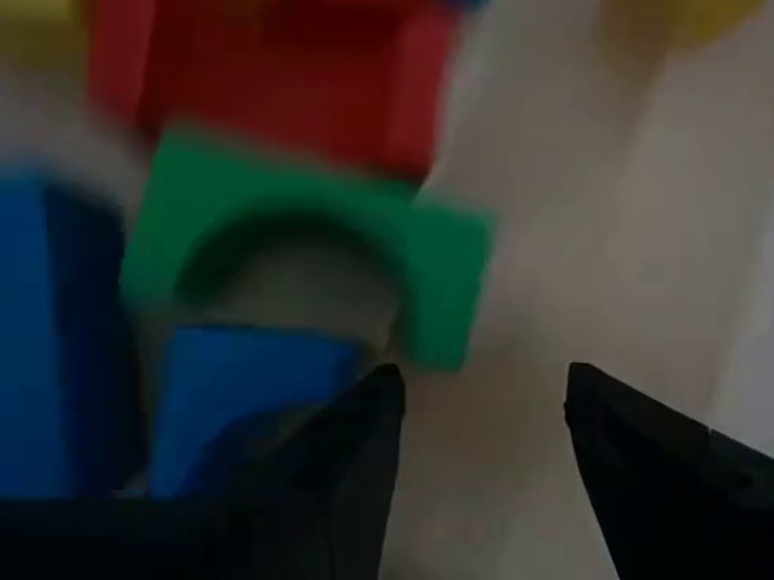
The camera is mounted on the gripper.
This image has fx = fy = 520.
<question>Compute the distance between the fingertips and the blue block at pixel (241, 395).
A) 48mm
B) 27mm</question>
<answer>A</answer>
<question>Give me the range from the camera to the green arch block at pixel (305, 186).
A) 95mm
B) 157mm</question>
<answer>A</answer>
<question>What lateral and vertical jog brings the TCP onto the line toward the green arch block at pixel (305, 186)?
A) right 34mm, down 42mm
B) right 34mm, up 42mm
C) left 34mm, down 42mm
D) left 34mm, up 42mm</question>
<answer>D</answer>
